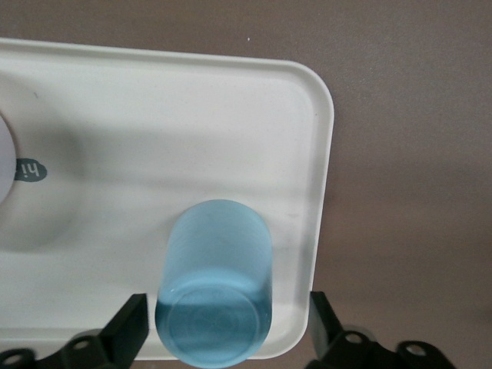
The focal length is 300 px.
<question>Lining up with the tray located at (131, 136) — what's the left/right and up/down move for the gripper? I need it in inches.</question>
<answer>left by 2.6 / up by 3.7</answer>
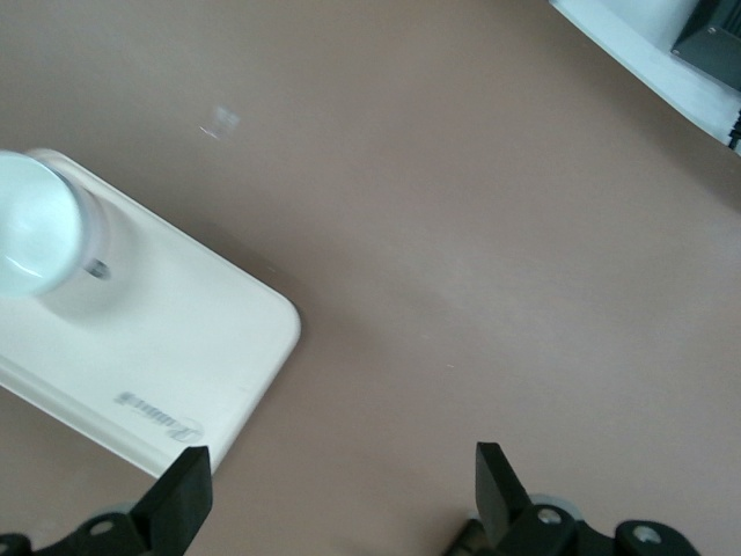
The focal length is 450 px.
<question>Lining up with the white bowl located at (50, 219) — what's the left/right and up/down move for the gripper? I need it in inches.</question>
<answer>left by 11.3 / up by 3.9</answer>
